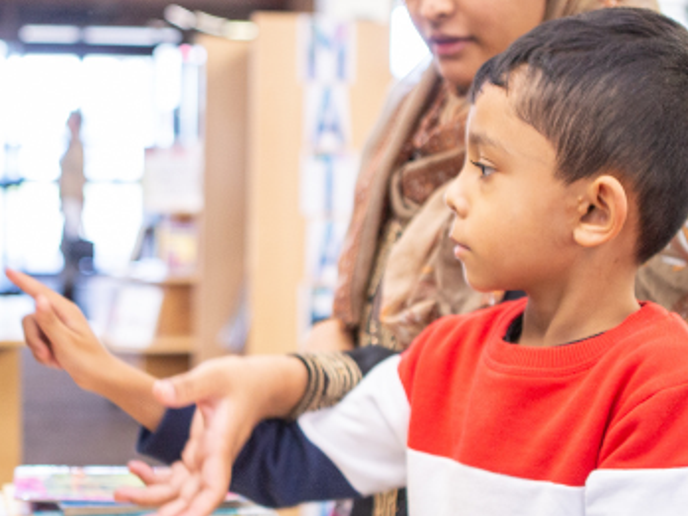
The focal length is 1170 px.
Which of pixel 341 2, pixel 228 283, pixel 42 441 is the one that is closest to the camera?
pixel 228 283

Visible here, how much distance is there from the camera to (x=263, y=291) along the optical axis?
404 centimetres

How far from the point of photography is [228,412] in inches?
40.1

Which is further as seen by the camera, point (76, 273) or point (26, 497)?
point (76, 273)

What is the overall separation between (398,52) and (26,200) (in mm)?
4880

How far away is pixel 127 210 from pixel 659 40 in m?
8.70

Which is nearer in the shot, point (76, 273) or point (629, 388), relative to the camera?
point (629, 388)

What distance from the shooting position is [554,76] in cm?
85

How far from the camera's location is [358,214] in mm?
1394

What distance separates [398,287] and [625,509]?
475 mm

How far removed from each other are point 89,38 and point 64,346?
831cm

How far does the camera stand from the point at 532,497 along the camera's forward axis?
856 millimetres

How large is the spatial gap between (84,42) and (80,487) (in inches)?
320

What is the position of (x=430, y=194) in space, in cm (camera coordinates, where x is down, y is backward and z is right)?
(-7, -131, 9)

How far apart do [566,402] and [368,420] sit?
0.81ft

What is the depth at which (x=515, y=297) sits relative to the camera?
1137 millimetres

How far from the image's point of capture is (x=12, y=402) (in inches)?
112

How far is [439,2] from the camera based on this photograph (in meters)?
1.14

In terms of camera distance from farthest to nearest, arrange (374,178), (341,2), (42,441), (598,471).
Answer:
(341,2)
(42,441)
(374,178)
(598,471)

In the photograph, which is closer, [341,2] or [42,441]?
[42,441]

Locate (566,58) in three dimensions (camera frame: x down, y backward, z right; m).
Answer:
(-0.14, -0.85, 0.16)

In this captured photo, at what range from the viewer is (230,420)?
1016 millimetres

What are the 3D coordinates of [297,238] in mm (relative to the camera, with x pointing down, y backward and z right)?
(-70, -4082, -163)
